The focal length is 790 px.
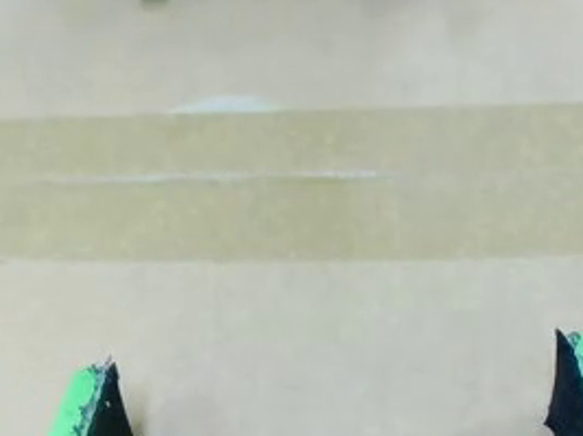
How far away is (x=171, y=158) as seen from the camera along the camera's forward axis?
201mm

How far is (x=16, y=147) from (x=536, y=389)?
0.149 metres

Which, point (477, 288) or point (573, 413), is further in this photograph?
point (477, 288)

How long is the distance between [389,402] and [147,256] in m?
0.067

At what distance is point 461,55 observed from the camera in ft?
0.685

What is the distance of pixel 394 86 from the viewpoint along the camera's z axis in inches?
8.08

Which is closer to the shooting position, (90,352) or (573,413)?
(573,413)

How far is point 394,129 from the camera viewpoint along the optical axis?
0.197m

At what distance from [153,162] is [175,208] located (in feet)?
0.057

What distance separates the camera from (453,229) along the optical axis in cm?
17.5

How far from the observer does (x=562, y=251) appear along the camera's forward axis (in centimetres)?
16.6

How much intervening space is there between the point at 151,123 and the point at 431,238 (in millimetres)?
82

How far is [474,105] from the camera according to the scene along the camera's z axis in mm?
198

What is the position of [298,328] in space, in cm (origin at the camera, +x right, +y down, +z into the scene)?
(0.1, 2.3, 16.5)

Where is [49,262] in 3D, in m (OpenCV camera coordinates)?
(-0.059, 0.011, 0.186)

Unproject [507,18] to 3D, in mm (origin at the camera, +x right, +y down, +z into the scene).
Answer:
(61, -56, 215)

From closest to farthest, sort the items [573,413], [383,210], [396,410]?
[573,413] → [396,410] → [383,210]

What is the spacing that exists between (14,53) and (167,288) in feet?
0.352

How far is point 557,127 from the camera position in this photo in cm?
19.0

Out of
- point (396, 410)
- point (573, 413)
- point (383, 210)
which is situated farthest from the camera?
point (383, 210)

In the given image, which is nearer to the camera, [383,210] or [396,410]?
[396,410]

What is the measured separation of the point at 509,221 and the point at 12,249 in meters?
0.120

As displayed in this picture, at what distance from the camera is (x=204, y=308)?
17.3 cm
